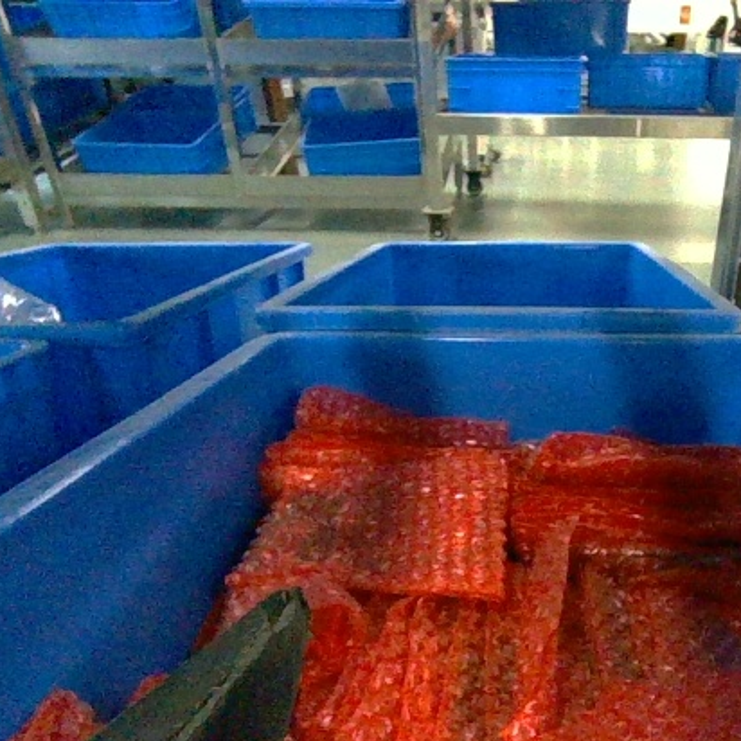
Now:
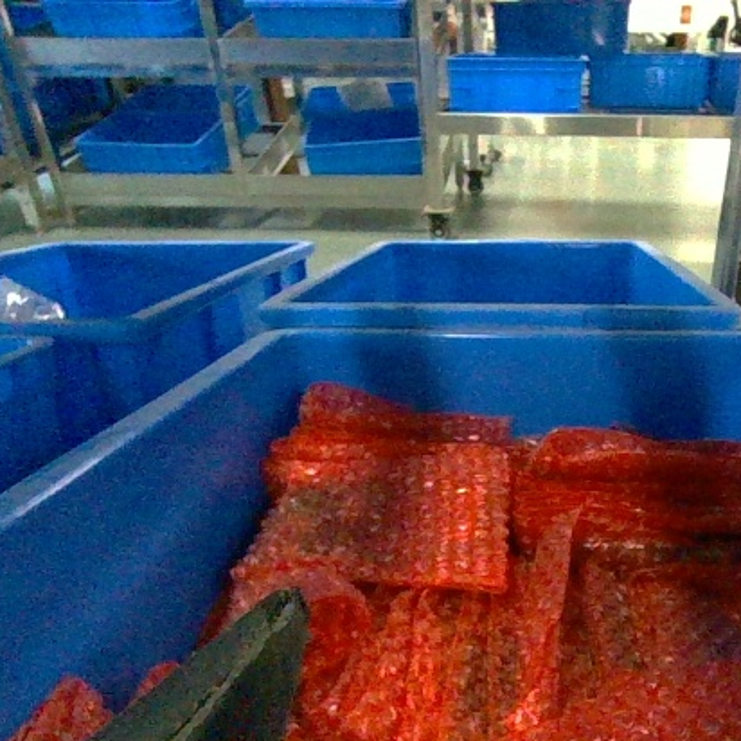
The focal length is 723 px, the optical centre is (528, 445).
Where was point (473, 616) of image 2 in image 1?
[470, 624]
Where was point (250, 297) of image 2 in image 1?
[247, 300]
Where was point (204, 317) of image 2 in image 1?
[200, 320]
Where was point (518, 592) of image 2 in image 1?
[516, 600]
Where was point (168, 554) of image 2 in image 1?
[161, 562]
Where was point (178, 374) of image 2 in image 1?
[174, 378]
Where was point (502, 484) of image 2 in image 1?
[500, 490]
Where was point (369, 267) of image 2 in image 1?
[367, 268]
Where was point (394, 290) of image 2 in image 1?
[392, 292]
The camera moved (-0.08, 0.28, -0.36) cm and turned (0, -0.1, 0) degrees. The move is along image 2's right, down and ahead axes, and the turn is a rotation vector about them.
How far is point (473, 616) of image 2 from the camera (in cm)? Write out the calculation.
Same point in image 1: (470, 624)
Lens distortion: small
Without the rotation = (470, 624) rotated by (0, 0.1, 0) degrees = (471, 624)
Parallax in y = 624 - 616 = 8 px, too small to triangulate
Depth by eye ≈ 33.1 cm
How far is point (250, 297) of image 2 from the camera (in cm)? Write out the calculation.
Same point in image 1: (247, 300)
Lens distortion: small
Without the rotation = (247, 300) rotated by (0, 0.1, 0) degrees = (248, 300)
Parallax in y = 300 - 297 = 3 px, too small to triangulate
Depth by eye ≈ 74.9 cm
